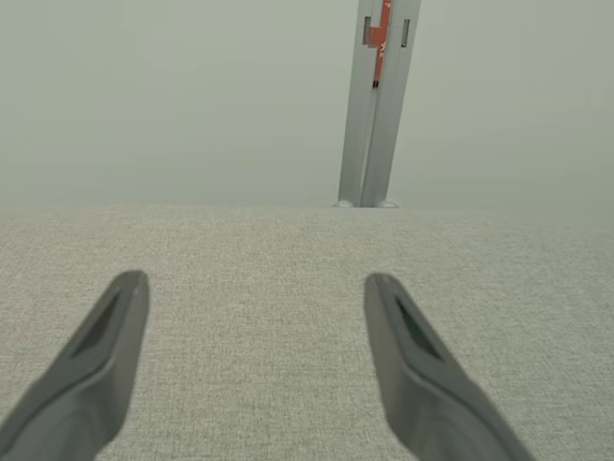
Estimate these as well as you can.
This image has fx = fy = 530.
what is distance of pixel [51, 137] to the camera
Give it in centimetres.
roughly 72.7 cm
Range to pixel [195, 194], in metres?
roughly 0.796 m
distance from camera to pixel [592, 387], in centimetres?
roughly 29.0 cm
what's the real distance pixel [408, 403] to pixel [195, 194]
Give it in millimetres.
roughly 743 mm
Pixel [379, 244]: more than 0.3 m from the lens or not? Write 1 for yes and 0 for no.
1
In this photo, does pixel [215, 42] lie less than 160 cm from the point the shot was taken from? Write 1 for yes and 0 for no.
1
